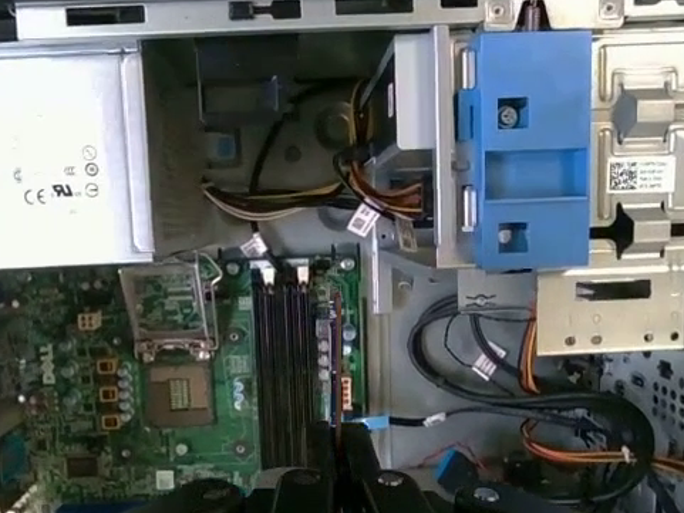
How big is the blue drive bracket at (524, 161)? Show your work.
True span ≈ 8.1 cm
Edges: (524, 33), (524, 267)
Apparent span = 267 - 33 = 234 px
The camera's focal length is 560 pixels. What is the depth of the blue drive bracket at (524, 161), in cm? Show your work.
Distance from the camera = focal length * true span / apparent span = 560 * 8.1 / 234 = 19.4 cm
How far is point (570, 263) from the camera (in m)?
0.20
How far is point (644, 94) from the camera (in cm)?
20.0
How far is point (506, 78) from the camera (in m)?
0.19
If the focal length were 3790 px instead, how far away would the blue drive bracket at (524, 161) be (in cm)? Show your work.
Distance from the camera = focal length * true span / apparent span = 3790 * 8.1 / 234 = 131.2 cm
